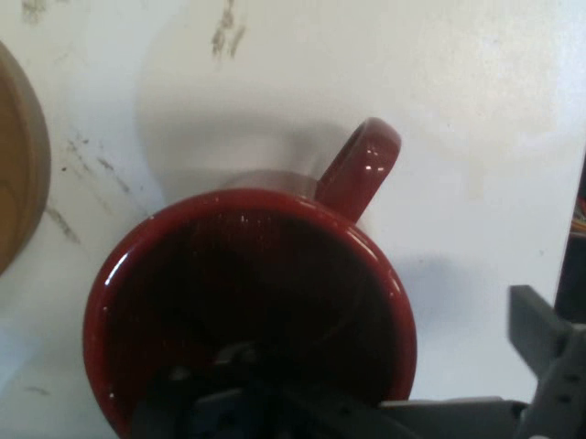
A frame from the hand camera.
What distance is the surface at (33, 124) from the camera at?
Around 0.236m
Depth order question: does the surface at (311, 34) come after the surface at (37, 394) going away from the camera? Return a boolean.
False
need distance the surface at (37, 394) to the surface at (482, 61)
Around 0.258m
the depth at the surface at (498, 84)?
Around 0.236m
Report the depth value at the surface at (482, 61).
Around 0.234m
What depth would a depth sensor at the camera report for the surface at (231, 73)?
Around 0.238m
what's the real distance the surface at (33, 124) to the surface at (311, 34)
Around 0.124m
